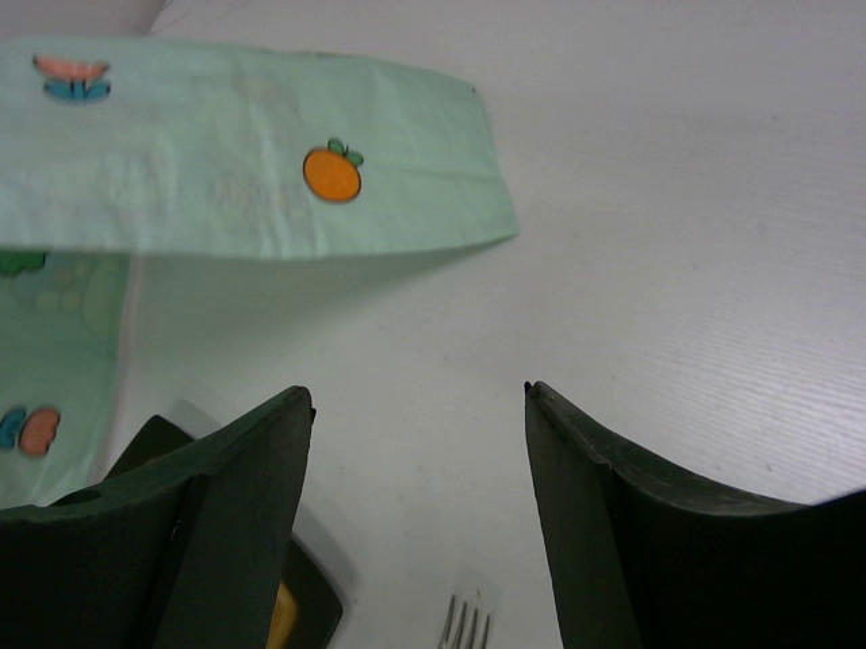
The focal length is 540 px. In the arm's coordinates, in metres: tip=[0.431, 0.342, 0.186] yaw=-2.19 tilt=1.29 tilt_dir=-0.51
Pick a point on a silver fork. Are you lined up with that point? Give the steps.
Silver fork: pixel (449, 621)
Spot straight below the gripper: (532, 467)
Offset right in the picture: about -0.050 m
Offset up in the picture: about -0.074 m
Picture right, in the arm's axes = (cos(yaw), sin(yaw)) = (cos(-2.19), sin(-2.19)) = (-0.580, -0.814)
Picture up, in the arm's axes = (-sin(yaw), cos(yaw)) = (0.814, -0.580)
Move = offset right * picture right + offset up * picture up = -0.050 * (-0.580, -0.814) + (-0.074) * (0.814, -0.580) = (-0.031, 0.084) m
Target = tip + move = (0.431, 0.342) + (-0.031, 0.084) = (0.400, 0.426) m
Distance to move = sqrt((-0.031)^2 + 0.084^2) = 0.090 m
Lined up (within 0.02 m)? 0.090 >= 0.02, so no
